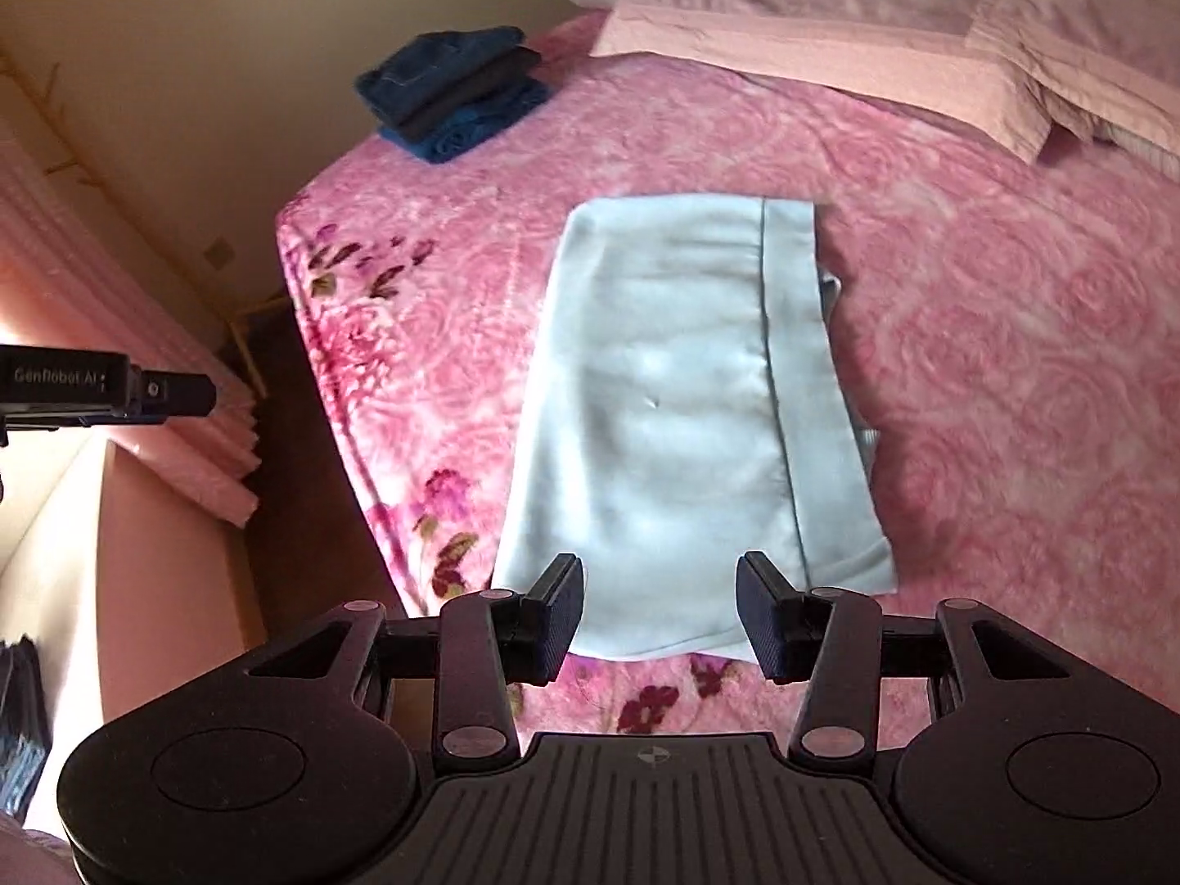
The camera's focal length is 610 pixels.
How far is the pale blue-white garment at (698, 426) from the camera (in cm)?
48.9
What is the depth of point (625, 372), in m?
0.508
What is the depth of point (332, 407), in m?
0.632
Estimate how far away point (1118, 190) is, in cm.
49.7
